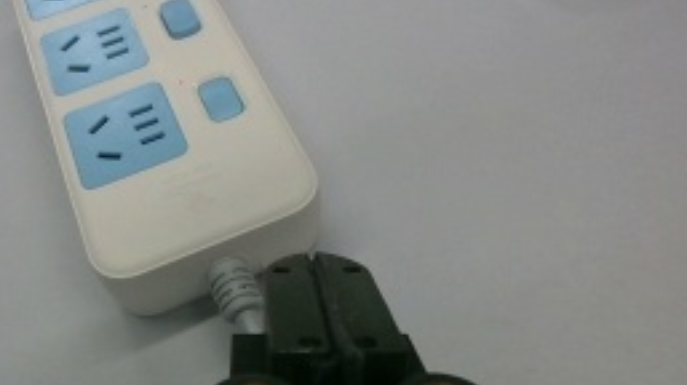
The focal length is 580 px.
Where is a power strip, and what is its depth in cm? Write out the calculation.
Position in the image: (188, 169)
Edges: (53, 142), (260, 78)
Apparent size = √((260 − 53)² + (142 − 78)²) = 217 px
Real size ≈ 7.0 cm
Distance = focal length × real size ÷ apparent size = 580 × 7.0 ÷ 217 = 18.7 cm
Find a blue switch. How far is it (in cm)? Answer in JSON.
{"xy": [220, 94], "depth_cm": 18.8}
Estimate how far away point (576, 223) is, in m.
0.19
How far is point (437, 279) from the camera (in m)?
0.18
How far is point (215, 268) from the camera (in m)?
0.17
